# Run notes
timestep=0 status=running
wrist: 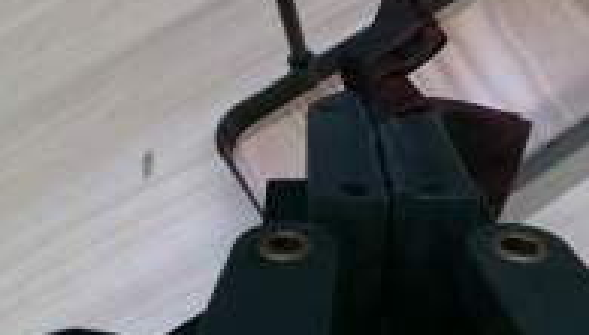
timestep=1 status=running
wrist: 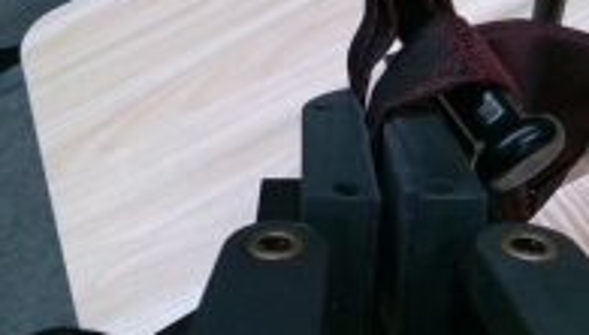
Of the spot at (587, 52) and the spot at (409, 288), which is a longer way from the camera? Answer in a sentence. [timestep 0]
Out of the spot at (587, 52) and the spot at (409, 288), the one further from the camera is the spot at (587, 52).
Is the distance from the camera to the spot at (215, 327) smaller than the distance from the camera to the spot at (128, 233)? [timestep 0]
yes
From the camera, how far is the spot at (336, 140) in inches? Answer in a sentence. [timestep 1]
The z-distance from the camera to the spot at (336, 140) is 3.9 in.
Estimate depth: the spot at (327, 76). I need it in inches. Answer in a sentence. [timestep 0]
From where the picture was taken, the spot at (327, 76) is about 12.5 in away.
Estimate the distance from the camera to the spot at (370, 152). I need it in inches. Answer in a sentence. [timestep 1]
In camera coordinates, the spot at (370, 152) has a depth of 3.8 in.
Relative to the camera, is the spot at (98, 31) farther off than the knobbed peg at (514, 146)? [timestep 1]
yes
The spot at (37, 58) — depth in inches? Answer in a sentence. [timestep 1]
Along the camera's viewing axis, the spot at (37, 58) is 15.2 in out.
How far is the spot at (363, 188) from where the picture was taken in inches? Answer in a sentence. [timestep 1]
The distance from the camera to the spot at (363, 188) is 3.4 in.
